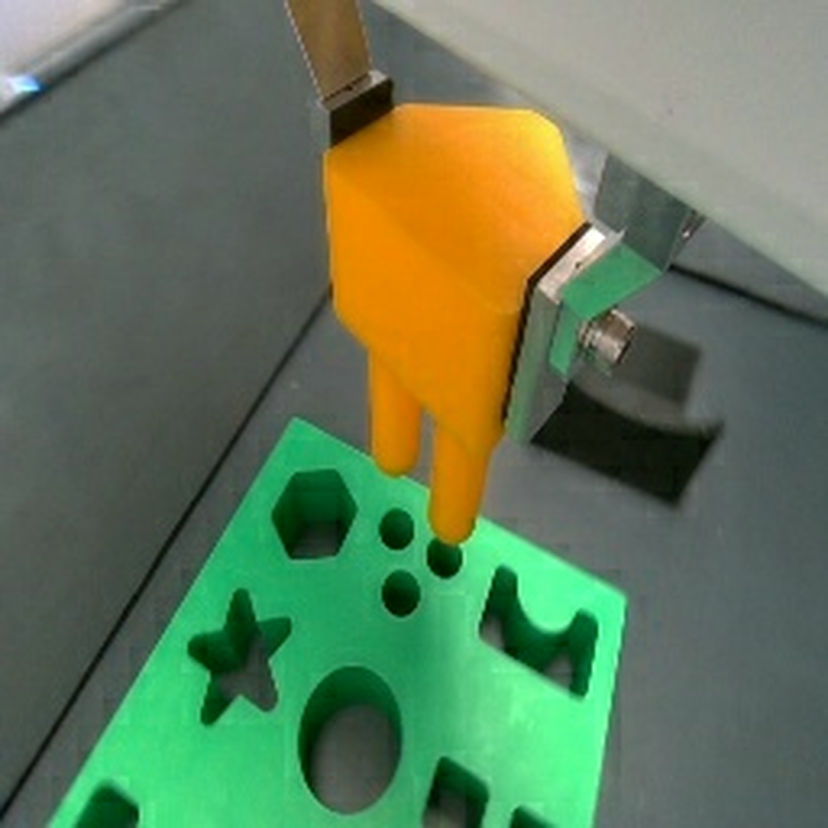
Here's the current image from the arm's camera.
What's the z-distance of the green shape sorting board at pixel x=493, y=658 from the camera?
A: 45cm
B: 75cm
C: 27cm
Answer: C
